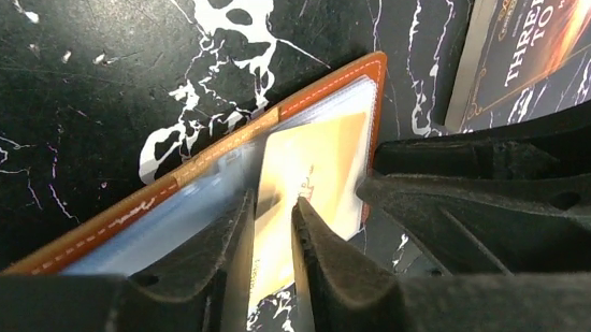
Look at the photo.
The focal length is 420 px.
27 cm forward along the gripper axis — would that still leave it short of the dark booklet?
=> nope
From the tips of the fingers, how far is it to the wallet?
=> I'd put it at 3.9 cm.
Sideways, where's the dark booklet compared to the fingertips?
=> 16.3 cm to the right.
